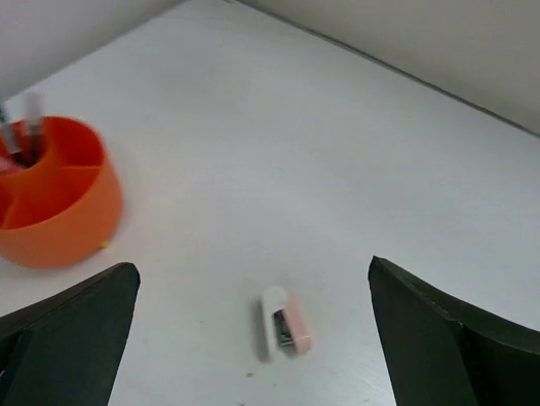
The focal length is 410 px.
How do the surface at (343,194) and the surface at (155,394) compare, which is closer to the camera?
surface at (155,394)
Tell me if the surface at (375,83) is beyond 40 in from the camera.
No
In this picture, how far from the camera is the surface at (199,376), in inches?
14.4
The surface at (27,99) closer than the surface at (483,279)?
No
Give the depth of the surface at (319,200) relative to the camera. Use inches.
19.2
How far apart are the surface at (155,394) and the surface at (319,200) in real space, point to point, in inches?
10.7
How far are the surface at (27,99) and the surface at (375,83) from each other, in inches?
20.3
